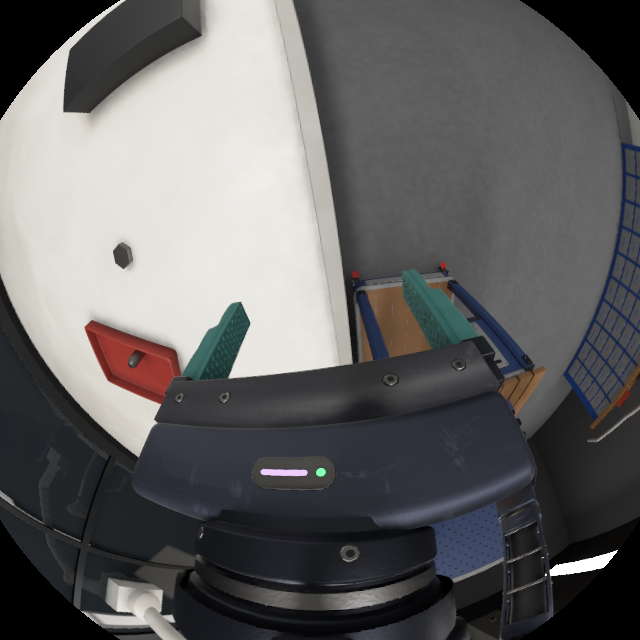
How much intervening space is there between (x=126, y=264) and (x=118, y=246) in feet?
0.13

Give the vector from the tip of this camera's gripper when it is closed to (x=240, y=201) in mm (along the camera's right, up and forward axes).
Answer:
(-111, 150, 122)

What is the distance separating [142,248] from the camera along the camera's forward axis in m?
0.30

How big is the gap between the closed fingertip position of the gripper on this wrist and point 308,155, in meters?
0.21

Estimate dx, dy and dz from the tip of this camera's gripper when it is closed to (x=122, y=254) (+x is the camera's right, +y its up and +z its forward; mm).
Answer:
(-358, 104, 137)

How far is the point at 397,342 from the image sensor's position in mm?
1243

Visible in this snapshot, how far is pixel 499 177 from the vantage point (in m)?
0.81

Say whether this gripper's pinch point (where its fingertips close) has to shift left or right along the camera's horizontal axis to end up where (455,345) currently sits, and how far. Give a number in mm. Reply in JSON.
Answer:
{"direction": "right", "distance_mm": 41}

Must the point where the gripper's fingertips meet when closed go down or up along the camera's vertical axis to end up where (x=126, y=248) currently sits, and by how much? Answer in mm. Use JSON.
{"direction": "up", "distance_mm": 112}

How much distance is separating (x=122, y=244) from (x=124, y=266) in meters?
0.04

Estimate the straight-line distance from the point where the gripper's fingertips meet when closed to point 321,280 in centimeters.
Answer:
19.8

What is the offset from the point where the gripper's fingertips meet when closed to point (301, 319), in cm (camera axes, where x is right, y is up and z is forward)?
(-3.2, -1.4, 23.2)

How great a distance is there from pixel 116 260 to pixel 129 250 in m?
0.04

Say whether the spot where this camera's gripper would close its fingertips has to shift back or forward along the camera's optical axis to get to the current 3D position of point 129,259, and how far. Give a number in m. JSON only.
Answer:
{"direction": "forward", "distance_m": 0.146}

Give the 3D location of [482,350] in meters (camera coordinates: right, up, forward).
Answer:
(0.061, -0.011, 0.069)

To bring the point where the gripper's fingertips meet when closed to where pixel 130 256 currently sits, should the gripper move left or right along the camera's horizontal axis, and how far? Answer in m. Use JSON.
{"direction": "left", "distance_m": 0.343}

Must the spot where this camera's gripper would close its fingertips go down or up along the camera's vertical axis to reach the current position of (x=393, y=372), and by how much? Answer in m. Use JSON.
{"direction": "down", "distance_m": 0.029}

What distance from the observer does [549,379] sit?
6.301 ft

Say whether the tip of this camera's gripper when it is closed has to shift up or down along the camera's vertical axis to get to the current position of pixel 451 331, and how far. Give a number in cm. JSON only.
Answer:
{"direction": "down", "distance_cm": 2.0}

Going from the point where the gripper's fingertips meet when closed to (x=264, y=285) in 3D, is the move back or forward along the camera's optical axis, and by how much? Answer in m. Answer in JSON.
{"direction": "forward", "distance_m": 0.196}
